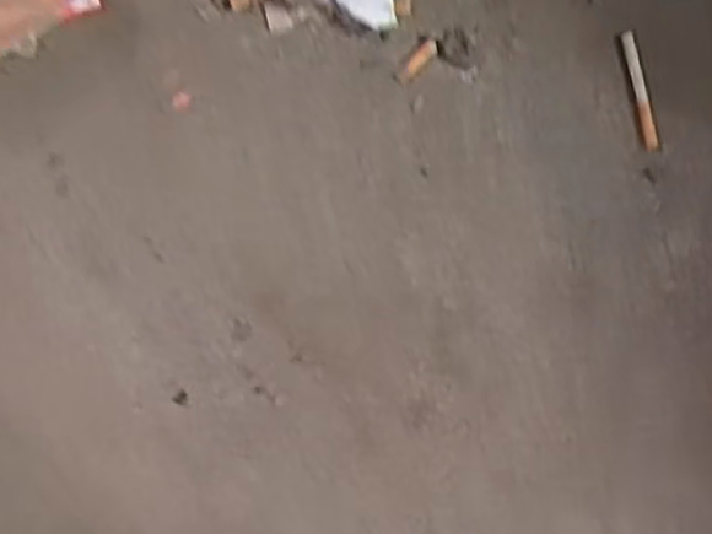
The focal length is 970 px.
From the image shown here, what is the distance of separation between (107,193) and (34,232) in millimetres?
60

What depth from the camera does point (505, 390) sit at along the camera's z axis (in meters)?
0.709

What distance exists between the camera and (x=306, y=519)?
0.718 metres

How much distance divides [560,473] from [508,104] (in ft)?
0.898

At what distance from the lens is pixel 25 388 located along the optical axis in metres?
0.717

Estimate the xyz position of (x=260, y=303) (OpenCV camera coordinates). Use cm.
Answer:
(-7.0, 2.8, 71.3)

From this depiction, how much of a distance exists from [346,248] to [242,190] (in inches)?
3.41

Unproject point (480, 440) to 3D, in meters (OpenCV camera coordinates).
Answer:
(0.093, 0.129, 0.709)

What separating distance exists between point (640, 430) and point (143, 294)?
37.9 centimetres

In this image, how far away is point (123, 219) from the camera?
0.713m

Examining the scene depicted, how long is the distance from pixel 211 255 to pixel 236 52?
149 millimetres

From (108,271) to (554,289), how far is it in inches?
12.83

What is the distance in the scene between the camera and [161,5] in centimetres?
72.0

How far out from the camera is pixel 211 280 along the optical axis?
71.2 centimetres

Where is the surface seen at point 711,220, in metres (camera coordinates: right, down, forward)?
(0.258, -0.033, 0.699)

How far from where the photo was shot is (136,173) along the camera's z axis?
28.17 inches

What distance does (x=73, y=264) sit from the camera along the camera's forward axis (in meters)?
0.712

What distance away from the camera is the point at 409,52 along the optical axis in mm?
710
